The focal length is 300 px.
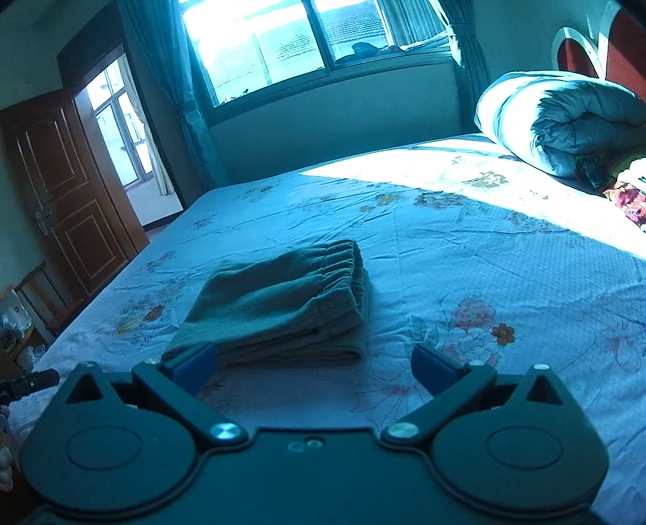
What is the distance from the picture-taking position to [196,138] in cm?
163.8

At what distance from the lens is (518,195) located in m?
0.567

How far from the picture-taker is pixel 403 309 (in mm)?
406

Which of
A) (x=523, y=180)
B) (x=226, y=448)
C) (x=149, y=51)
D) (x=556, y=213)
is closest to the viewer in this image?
(x=226, y=448)

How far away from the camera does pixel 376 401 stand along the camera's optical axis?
302mm

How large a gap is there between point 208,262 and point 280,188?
0.534 m

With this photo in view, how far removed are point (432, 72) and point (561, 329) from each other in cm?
174.0

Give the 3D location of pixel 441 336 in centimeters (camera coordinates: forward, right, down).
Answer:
(34.5, 15.5, 7.6)

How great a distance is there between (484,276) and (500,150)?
74.7 cm

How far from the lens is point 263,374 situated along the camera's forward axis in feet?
1.243

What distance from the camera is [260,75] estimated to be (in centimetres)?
175.1

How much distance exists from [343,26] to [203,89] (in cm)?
110.5

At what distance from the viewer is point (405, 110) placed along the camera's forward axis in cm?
154.2

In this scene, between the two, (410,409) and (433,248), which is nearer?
(410,409)

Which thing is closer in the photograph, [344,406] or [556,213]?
[344,406]

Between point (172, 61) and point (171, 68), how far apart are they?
0.167 ft

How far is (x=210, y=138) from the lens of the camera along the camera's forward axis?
5.630ft

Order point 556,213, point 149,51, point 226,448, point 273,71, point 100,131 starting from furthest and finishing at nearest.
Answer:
point 100,131 → point 273,71 → point 149,51 → point 556,213 → point 226,448

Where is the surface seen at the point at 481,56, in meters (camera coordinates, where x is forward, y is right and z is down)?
(1.181, 0.939, -1.250)

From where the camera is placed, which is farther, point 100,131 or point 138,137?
point 138,137

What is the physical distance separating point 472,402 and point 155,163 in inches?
169.51

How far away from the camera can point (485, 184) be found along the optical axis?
65.9cm

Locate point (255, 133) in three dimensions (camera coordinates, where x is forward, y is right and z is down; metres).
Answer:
(1.722, -0.384, -0.890)
